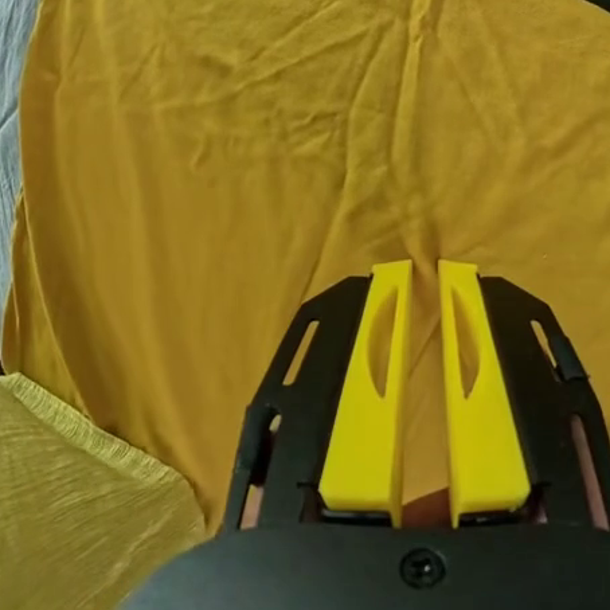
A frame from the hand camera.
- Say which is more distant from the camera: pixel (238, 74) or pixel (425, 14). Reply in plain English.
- It would be pixel (238, 74).
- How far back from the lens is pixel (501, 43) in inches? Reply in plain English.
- About 5 inches.
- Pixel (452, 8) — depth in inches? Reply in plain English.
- Looks like 5 inches.
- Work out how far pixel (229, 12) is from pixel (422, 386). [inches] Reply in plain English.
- Approximately 9 inches.
